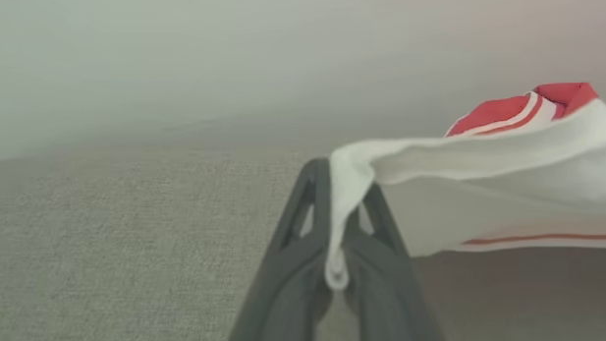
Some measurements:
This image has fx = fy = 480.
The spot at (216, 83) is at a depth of 0.446 meters.
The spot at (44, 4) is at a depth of 0.409 meters.
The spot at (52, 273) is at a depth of 0.253 meters.
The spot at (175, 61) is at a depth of 0.434 meters.
